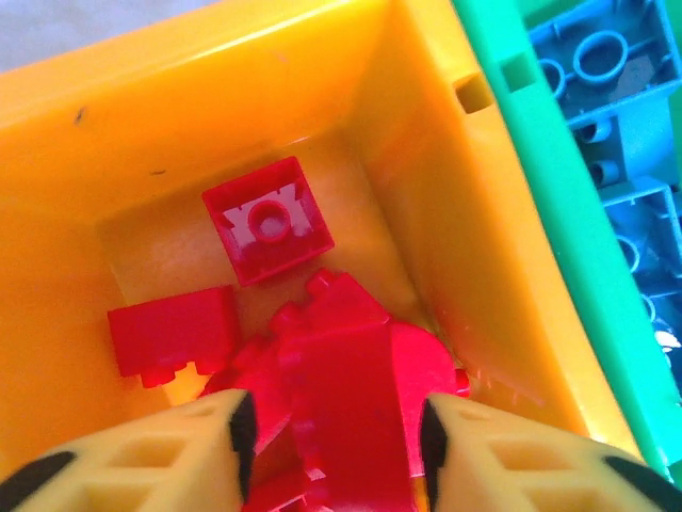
Query: Pushing it toward the image centre, which direction does the green container seen at (565,192) go: left or right?
1. right
2. left
Result: 2. left
Query: Is it true that the part of the green container seen at (565,192) is anywhere but the left half of the image?
1. yes
2. no
Result: 1. yes
